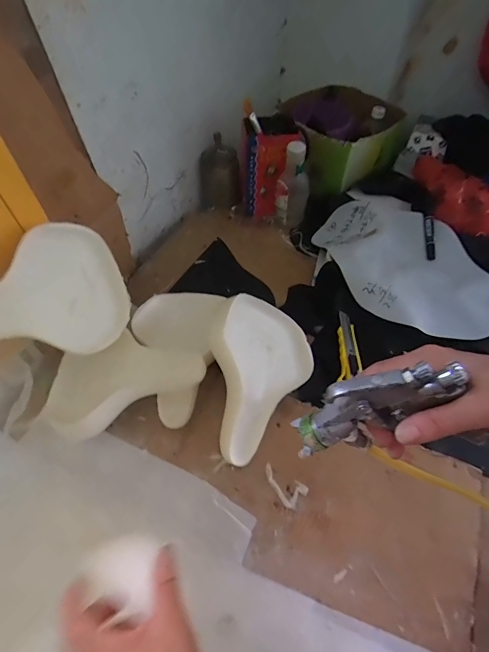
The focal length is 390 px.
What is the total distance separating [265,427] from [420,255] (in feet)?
1.642

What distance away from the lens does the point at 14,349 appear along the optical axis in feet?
2.075

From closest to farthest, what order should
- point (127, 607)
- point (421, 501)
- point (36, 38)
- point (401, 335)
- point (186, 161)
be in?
point (127, 607) < point (36, 38) < point (421, 501) < point (401, 335) < point (186, 161)

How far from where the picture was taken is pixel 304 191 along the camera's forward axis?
83.8 centimetres

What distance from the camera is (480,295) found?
744mm

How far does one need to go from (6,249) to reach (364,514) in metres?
0.622

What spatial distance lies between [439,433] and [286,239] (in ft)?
2.197

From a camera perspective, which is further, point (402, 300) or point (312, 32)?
point (312, 32)

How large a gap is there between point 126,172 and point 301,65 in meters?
0.728

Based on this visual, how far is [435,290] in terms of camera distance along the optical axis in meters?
0.753

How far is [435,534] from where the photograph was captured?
1.748 ft

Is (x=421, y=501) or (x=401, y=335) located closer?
(x=421, y=501)

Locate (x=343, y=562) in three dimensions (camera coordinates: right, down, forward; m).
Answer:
(0.132, 0.314, 0.519)

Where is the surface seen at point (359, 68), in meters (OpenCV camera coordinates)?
(0.282, -0.633, 0.958)

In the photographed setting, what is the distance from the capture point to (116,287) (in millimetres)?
598

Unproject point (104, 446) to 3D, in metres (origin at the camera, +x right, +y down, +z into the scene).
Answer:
(-0.211, 0.181, 0.585)

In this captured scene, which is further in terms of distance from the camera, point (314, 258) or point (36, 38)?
point (314, 258)

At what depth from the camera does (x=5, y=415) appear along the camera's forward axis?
0.642 metres

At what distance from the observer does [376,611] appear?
1.604 ft

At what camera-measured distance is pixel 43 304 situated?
0.539 m

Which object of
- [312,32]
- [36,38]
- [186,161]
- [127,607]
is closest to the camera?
[127,607]

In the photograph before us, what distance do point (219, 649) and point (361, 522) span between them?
237 mm

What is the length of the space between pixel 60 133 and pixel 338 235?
55.7 cm
